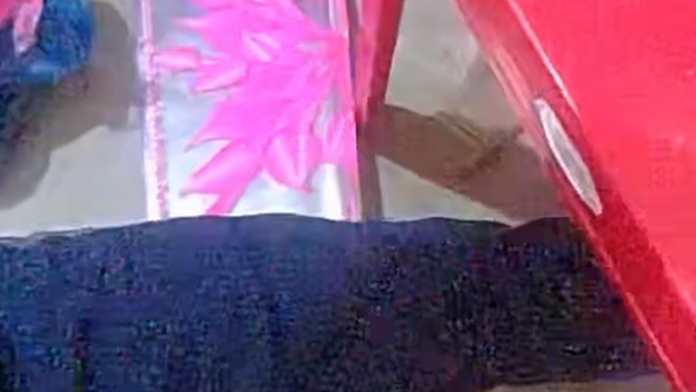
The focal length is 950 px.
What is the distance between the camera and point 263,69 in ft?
3.65

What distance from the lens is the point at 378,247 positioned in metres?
0.70

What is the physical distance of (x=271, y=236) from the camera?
69.5 centimetres

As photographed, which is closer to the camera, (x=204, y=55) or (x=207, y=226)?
(x=207, y=226)

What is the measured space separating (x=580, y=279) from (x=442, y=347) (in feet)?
0.39

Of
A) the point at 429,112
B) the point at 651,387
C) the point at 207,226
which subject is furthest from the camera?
the point at 429,112

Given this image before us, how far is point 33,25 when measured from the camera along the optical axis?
101.0 centimetres

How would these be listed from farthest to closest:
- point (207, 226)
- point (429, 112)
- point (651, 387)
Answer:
point (429, 112), point (651, 387), point (207, 226)

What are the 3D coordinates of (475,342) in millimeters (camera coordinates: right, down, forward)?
(95, 109, 700)

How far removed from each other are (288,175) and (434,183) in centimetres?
16.6

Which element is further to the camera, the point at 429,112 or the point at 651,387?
the point at 429,112

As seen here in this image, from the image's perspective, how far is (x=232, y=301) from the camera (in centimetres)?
68.1

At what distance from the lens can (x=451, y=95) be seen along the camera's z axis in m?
1.04

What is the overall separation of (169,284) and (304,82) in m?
0.48

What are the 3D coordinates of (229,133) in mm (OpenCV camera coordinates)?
(-137, -72, 1102)

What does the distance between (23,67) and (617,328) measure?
2.250 ft

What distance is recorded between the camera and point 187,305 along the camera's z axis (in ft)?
2.20

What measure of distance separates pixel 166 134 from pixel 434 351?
0.55 meters

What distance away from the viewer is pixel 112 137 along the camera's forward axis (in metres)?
1.14

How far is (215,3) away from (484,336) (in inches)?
24.95

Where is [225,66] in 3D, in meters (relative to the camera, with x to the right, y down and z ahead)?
(-0.144, -0.152, 1.119)

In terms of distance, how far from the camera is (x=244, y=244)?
690 mm
